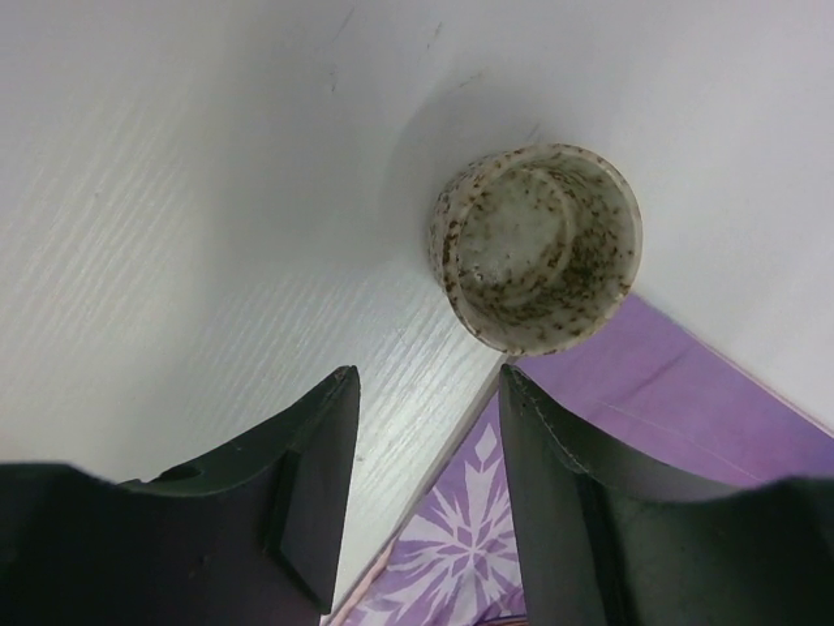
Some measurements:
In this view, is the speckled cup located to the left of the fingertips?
No
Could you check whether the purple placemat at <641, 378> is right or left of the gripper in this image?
Right
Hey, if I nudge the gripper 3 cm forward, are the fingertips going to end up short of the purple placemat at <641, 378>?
Yes
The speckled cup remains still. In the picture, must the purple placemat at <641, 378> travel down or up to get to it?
Up
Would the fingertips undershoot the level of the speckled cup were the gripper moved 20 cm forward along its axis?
No
